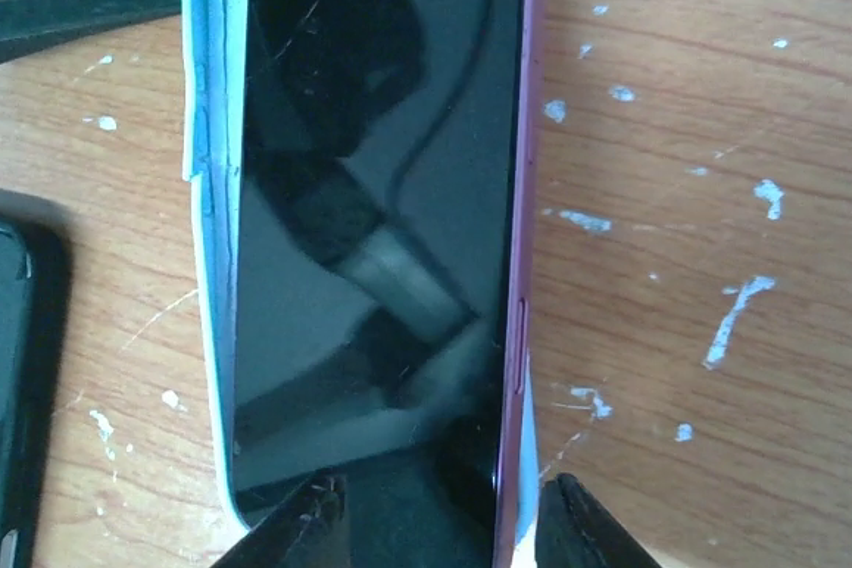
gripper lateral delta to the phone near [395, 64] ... left: 1.1 centimetres
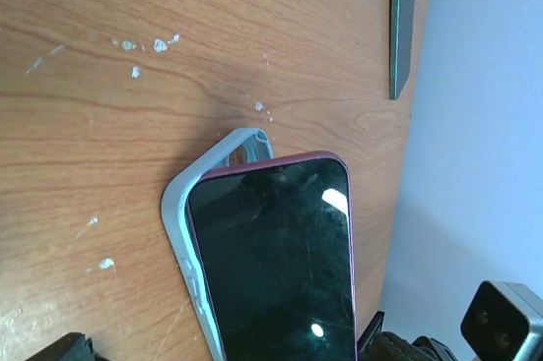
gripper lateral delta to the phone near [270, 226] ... right: 1.8 centimetres
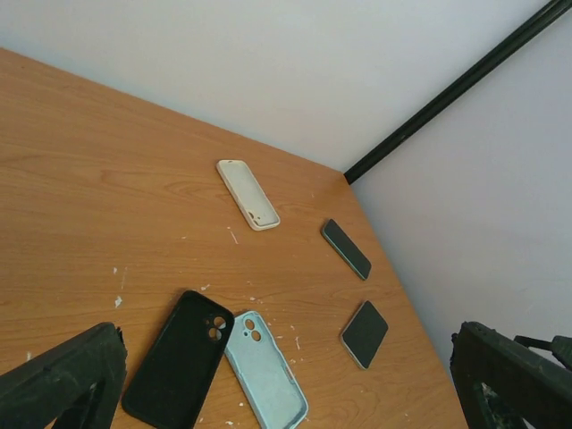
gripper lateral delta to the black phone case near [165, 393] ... left: 12.3 centimetres
